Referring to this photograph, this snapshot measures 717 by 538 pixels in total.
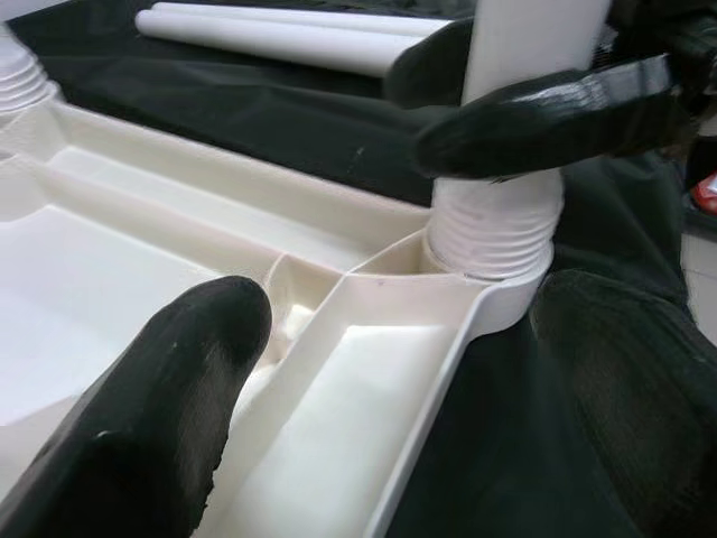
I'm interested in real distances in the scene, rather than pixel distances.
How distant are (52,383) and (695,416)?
231 millimetres

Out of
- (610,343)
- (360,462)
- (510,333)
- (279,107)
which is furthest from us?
(279,107)

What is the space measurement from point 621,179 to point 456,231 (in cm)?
19.6

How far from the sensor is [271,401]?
182mm

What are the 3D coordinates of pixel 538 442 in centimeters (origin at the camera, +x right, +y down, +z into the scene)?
(6.8, 7.1, 17.8)

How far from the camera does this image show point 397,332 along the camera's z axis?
0.202 m

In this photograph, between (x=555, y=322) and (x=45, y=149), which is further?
(x=45, y=149)

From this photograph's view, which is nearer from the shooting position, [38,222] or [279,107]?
[38,222]

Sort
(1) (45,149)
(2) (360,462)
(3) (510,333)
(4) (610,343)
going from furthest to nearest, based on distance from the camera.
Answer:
(1) (45,149)
(3) (510,333)
(2) (360,462)
(4) (610,343)

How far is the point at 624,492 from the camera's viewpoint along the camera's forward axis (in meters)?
0.071

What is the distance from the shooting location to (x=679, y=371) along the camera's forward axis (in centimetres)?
6.3

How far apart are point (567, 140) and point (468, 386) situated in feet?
0.381

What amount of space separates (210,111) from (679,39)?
351 millimetres

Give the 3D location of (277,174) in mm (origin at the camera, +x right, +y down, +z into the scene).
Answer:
(-49, -50, 250)

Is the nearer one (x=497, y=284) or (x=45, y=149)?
(x=497, y=284)

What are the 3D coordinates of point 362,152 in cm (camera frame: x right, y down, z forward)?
(-0.3, -8.3, 33.4)

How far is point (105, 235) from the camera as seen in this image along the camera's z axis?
0.263 m

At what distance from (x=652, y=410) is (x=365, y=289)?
5.86 inches

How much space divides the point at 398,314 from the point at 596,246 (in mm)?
139

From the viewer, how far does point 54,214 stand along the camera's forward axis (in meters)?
0.278

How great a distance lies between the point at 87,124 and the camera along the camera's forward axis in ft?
0.946

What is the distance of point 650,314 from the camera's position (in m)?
0.072

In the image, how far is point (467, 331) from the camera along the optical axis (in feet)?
0.625
